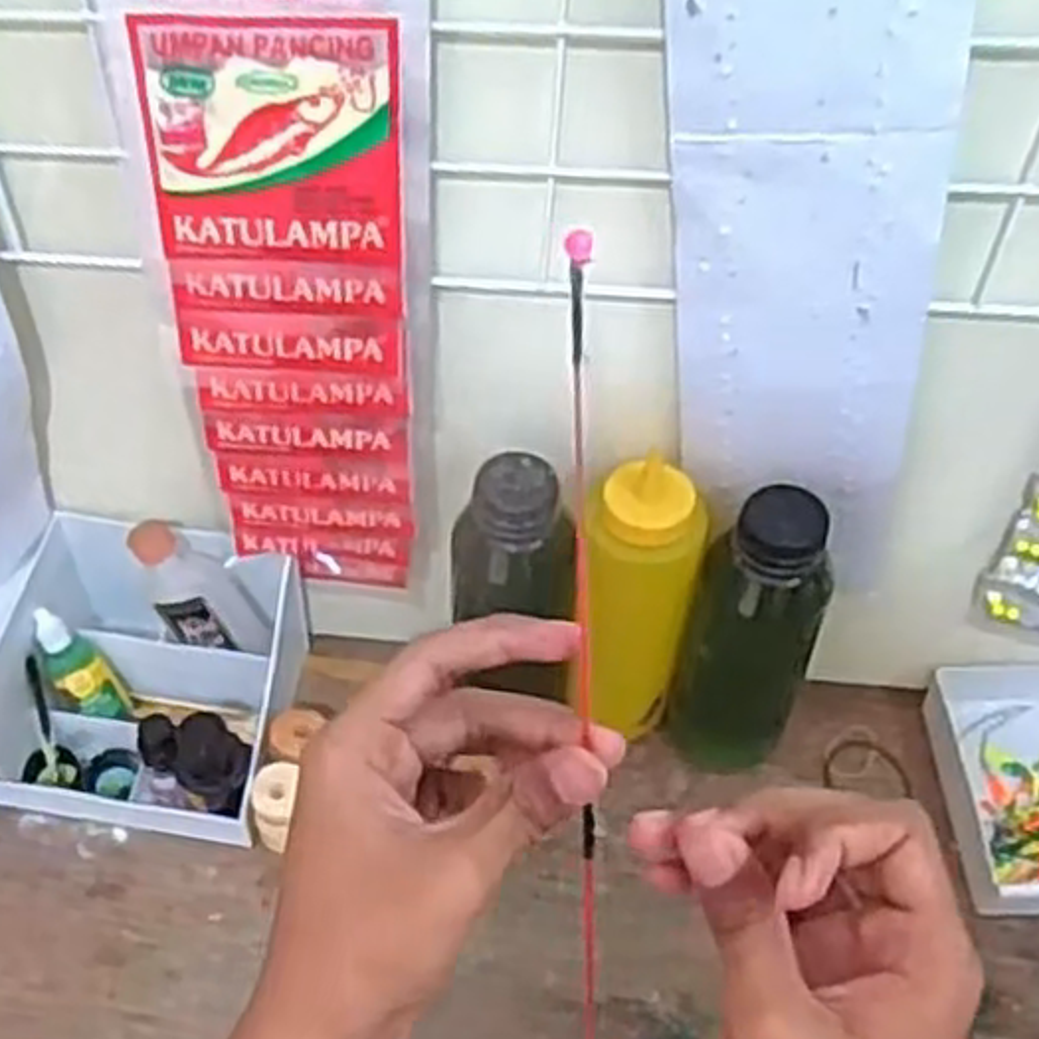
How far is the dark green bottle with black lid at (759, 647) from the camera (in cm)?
69.0
